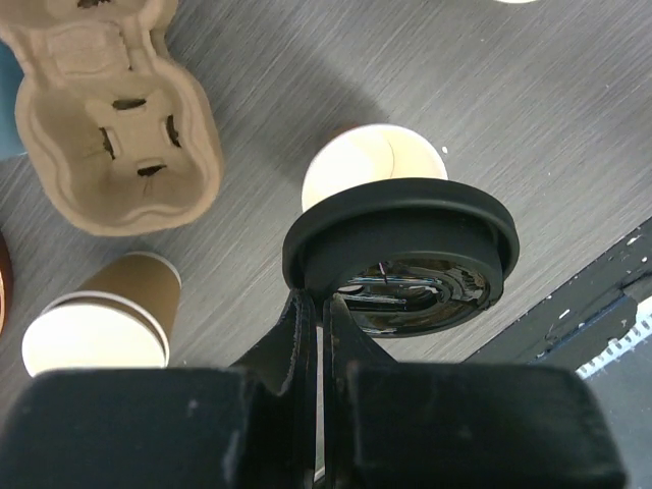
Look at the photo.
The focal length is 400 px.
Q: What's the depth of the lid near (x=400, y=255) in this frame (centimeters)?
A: 12.3 centimeters
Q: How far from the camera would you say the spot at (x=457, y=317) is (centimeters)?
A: 16.2 centimeters
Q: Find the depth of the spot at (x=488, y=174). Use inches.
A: 13.3 inches
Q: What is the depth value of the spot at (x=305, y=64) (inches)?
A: 11.4 inches
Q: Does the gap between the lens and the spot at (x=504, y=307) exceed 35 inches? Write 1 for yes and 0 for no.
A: 0
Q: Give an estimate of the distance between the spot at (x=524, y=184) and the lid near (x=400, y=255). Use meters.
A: 0.271 meters
